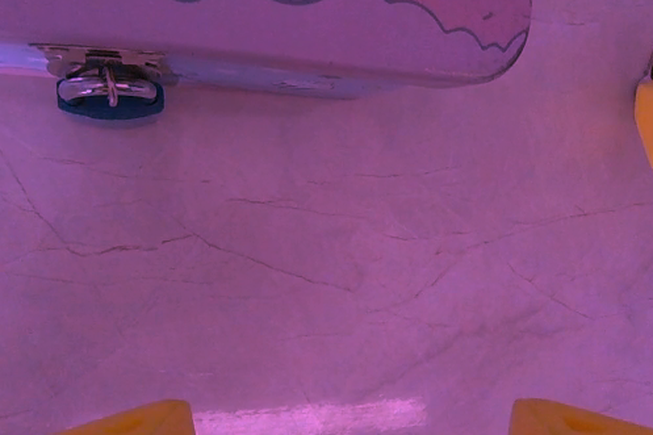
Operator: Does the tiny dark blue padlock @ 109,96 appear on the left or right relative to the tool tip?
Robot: Left
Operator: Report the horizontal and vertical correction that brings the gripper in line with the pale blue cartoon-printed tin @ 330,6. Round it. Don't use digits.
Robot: Zero inches left and three inches up
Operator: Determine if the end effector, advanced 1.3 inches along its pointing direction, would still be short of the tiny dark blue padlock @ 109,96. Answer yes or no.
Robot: Yes
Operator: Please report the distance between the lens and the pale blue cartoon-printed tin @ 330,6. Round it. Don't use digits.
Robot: Four inches
